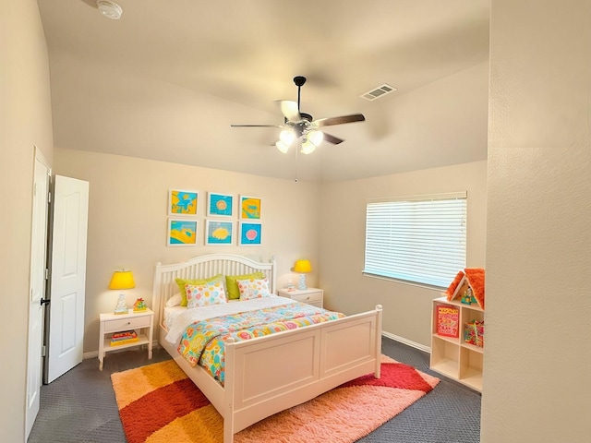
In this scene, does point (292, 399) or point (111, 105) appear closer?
point (292, 399)

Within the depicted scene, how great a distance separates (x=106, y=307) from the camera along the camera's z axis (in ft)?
12.4

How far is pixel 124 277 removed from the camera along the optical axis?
367 centimetres

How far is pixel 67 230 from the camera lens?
128 inches

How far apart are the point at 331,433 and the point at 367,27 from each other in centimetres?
310

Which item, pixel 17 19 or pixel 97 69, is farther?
pixel 97 69

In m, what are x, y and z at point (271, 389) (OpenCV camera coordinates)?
(-0.19, 1.37, 2.47)

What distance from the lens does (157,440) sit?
2.27 m

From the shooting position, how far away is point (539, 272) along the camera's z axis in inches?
36.1

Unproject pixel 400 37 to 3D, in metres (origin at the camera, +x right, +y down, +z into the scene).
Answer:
(0.80, -1.41, 2.32)

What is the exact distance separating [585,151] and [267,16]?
2.08m

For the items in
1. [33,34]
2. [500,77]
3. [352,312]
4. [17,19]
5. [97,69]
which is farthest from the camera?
[352,312]

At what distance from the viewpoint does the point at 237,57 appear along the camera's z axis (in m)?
2.67

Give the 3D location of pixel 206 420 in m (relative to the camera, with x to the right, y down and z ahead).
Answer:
(-0.74, 1.65, 2.51)

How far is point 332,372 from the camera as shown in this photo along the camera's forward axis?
2896mm

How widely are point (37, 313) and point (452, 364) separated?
400cm

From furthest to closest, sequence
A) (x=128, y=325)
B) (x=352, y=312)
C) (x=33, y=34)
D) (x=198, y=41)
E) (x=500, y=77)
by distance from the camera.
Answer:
(x=352, y=312) → (x=128, y=325) → (x=198, y=41) → (x=33, y=34) → (x=500, y=77)

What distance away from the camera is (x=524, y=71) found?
978 millimetres

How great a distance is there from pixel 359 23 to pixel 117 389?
3.84m

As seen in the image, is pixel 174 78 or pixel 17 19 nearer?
pixel 17 19

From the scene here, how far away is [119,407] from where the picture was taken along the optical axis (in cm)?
267

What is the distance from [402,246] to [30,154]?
4.29 m

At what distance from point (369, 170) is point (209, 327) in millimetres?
3242
